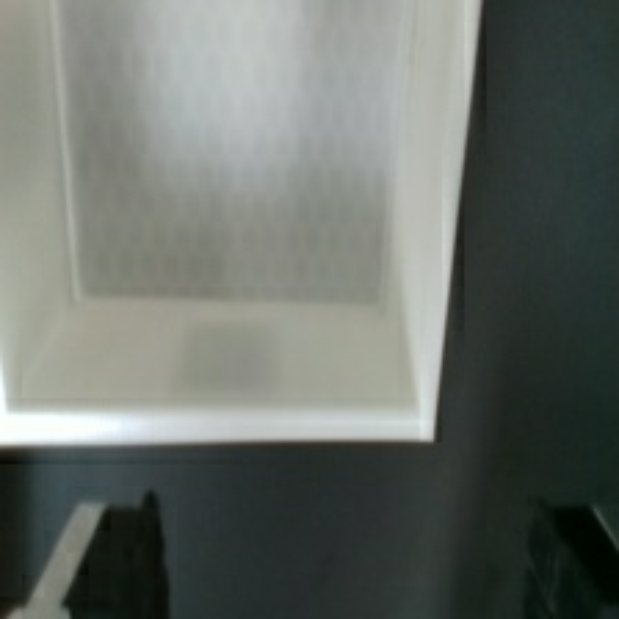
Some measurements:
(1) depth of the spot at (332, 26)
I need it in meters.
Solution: 0.127 meters
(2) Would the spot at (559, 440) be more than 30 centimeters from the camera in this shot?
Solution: no
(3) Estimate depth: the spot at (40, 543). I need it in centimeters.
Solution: 15.5 centimeters
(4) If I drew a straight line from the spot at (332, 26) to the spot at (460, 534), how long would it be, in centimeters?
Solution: 11.8 centimeters
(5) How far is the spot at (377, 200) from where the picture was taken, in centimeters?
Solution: 14.0 centimeters
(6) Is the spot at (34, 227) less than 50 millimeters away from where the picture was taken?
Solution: no
